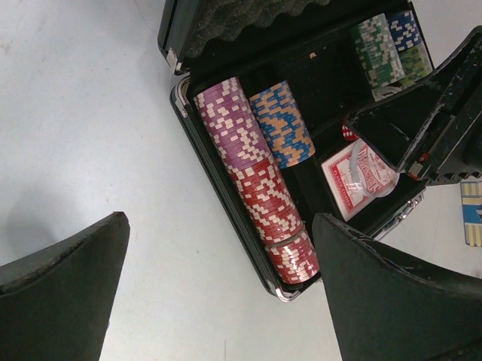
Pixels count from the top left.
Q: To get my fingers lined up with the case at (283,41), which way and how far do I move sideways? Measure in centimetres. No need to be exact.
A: That's 5 centimetres to the right.
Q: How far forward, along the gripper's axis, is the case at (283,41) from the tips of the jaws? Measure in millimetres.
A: Estimated 185 millimetres.
